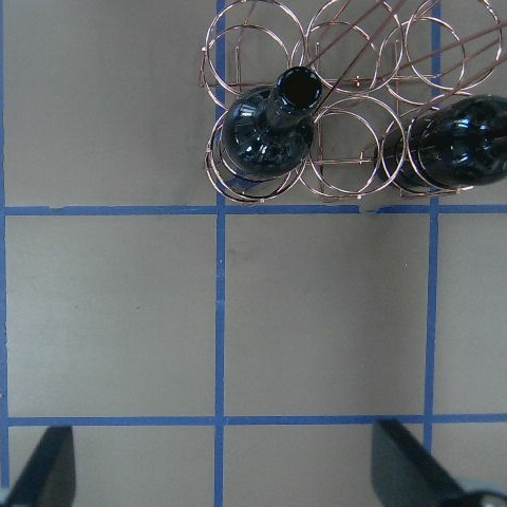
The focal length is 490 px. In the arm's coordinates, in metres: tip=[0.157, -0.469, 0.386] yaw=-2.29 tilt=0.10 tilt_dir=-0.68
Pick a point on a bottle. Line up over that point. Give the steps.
Bottle: pixel (268, 126)
Going straight down, the gripper lands at: (196, 305)
Offset right in the picture ≈ 0.050 m
Offset up in the picture ≈ 0.149 m
Picture right, in the arm's axes = (cos(yaw), sin(yaw)) = (cos(-2.29), sin(-2.29)) = (-0.659, -0.752)
Picture up, in the arm's axes = (-sin(yaw), cos(yaw)) = (0.752, -0.659)
Move = offset right × picture right + offset up × picture up = 0.050 × (-0.659, -0.752) + 0.149 × (0.752, -0.659) = (0.079, -0.136) m
Target = tip + move = (0.157, -0.469) + (0.079, -0.136) = (0.236, -0.605) m
Length of the move = √(0.079² + (-0.136)²) = 0.157 m
Lined up already (within 0.02 m)? 0.157 ≥ 0.02, so no
